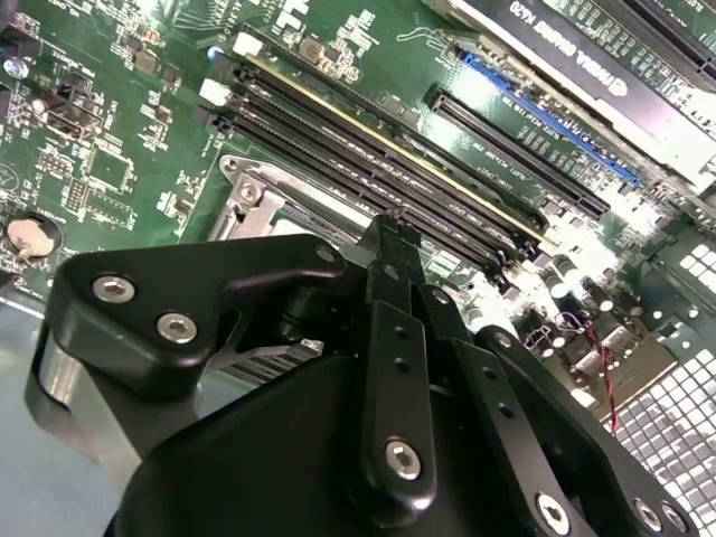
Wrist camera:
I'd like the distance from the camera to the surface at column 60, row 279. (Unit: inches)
2.8
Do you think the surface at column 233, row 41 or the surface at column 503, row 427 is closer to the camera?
surface at column 503, row 427
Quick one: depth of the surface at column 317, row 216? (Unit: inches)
7.8
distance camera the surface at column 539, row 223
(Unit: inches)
7.4
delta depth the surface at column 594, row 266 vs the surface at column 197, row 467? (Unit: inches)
6.1
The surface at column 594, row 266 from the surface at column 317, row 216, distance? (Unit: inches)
5.3
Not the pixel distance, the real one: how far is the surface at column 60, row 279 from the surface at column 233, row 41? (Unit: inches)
5.1
